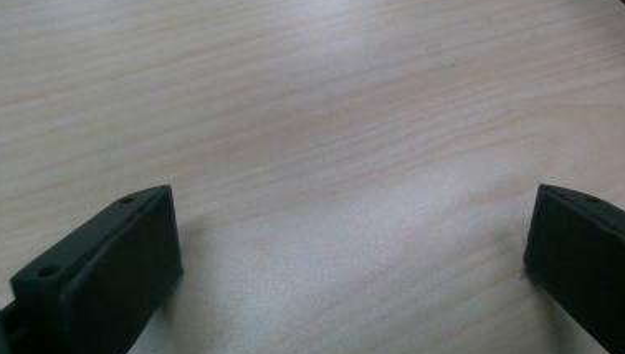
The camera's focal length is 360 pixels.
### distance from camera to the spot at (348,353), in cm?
8.9 cm

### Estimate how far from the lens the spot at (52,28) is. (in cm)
13.8 cm

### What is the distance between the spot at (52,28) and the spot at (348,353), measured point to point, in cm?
15.7 cm

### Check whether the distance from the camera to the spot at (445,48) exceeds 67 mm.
Yes

